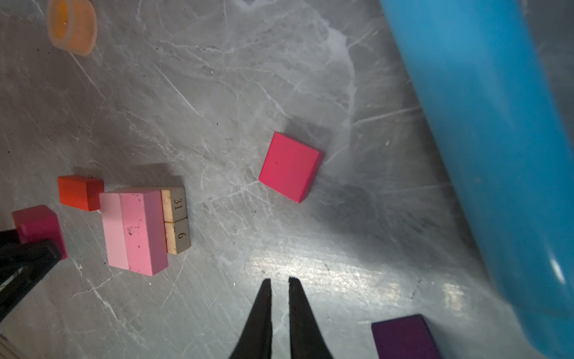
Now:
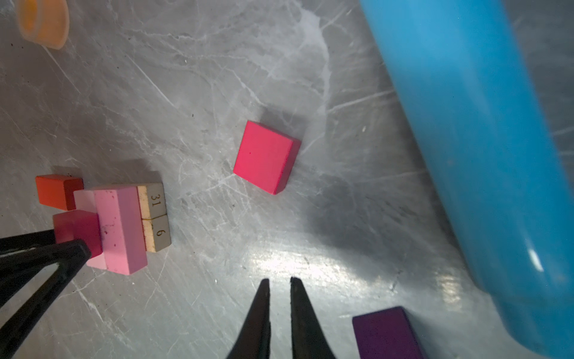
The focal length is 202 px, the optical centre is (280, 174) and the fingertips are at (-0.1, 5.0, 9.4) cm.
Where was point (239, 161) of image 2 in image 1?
[264, 169]
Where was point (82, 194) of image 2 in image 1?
[108, 196]
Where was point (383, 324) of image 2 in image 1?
[402, 331]
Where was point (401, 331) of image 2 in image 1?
[421, 338]
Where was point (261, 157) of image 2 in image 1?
[287, 167]
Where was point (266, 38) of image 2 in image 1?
[293, 53]
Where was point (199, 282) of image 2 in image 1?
[217, 284]
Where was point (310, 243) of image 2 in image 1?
[330, 250]
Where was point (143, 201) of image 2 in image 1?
[166, 204]
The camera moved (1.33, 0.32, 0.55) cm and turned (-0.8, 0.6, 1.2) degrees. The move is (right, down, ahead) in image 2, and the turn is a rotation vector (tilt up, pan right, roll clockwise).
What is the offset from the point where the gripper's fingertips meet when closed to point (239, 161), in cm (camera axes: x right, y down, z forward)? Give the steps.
In image 1: (264, 169)
Lens distortion: small
With the camera's turn undone = (264, 169) rotated by (0.8, -0.6, -1.2) degrees = (262, 167)
Parallax in x = 262 - 239 = 23 px
Pixels from centre = 262 - 280 = -18 px
Depth = (focal length * move right - pixels from centre * move ahead) / parallax = (202 * 1.33 - (-18) * 0.55) / 23 = (268.66 - (-9.9)) / 23 = 278.56 / 23 = 12.1 cm
Right of the camera = (x - centre x) * depth / focal length = (239 - 280) * 12.1 / 202 = -2.5 cm
Down from the camera = (y - centre y) * depth / focal length = (161 - 174) * 12.1 / 202 = -0.8 cm
Offset = (right, down, depth) - fingertips = (-2.5, -0.8, 12.1) - (-0.1, 5.0, 9.4) = (-2.4, -5.8, 2.7) cm
If I closed now, would that point be between the fingertips? no
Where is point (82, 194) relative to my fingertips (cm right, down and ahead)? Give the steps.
In image 1: (108, 196)
Lens distortion: small
With the camera's turn undone = (108, 196) rotated by (0.8, -0.6, -1.2) degrees = (105, 197)
Parallax in x = 105 - 82 = 23 px
Pixels from centre = 105 - 280 = -175 px
Depth = (focal length * move right - pixels from centre * move ahead) / parallax = (202 * 1.33 - (-175) * 0.55) / 23 = (268.66 - (-96.25)) / 23 = 364.91 / 23 = 15.9 cm
Right of the camera = (x - centre x) * depth / focal length = (82 - 280) * 15.9 / 202 = -15.6 cm
Down from the camera = (y - centre y) * depth / focal length = (194 - 174) * 15.9 / 202 = 1.6 cm
Offset = (right, down, depth) - fingertips = (-15.6, 1.6, 15.9) - (-0.1, 5.0, 9.4) = (-15.5, -3.4, 6.5) cm
If I closed now, would that point be between the fingertips? no
